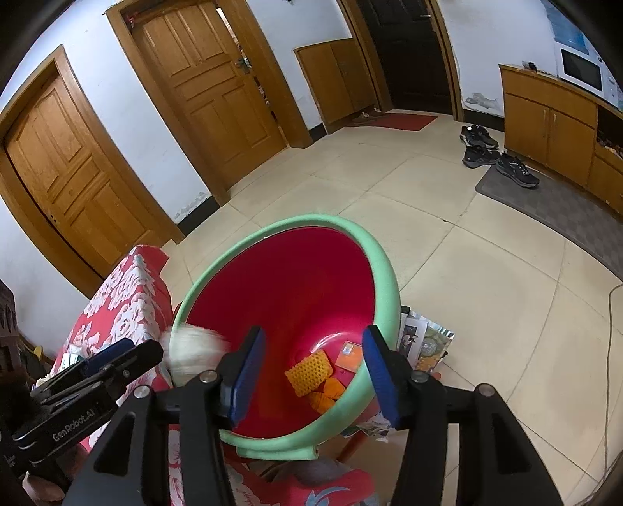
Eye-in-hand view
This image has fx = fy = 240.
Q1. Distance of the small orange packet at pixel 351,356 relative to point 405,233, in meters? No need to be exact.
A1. approx. 0.70 meters

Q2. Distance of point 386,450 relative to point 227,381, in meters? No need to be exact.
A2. approx. 0.55 meters

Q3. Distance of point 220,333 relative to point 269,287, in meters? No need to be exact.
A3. approx. 0.10 meters

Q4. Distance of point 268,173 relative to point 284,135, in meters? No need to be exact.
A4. approx. 0.56 meters

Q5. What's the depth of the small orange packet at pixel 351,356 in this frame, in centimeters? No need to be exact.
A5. approx. 35 centimeters

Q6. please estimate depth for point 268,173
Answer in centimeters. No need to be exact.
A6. approx. 179 centimeters

